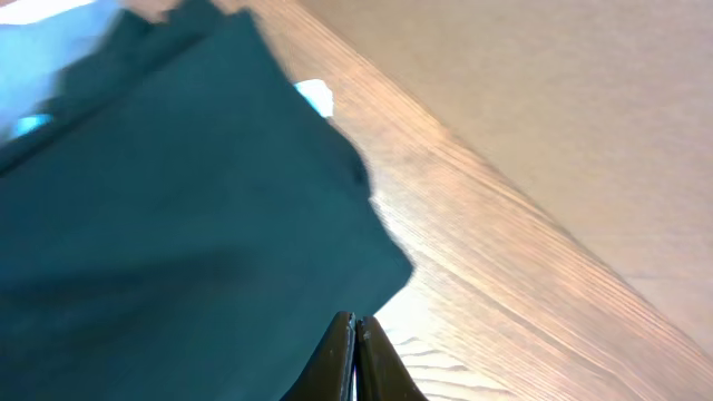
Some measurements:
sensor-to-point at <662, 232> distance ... 453 millimeters
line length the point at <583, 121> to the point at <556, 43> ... 98 millimeters
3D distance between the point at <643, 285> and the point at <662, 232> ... 191 millimeters
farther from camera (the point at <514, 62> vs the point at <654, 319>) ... The point at <654, 319>
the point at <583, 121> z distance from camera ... 358 millimeters
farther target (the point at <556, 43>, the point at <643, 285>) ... The point at <643, 285>
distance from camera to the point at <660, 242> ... 471 millimeters
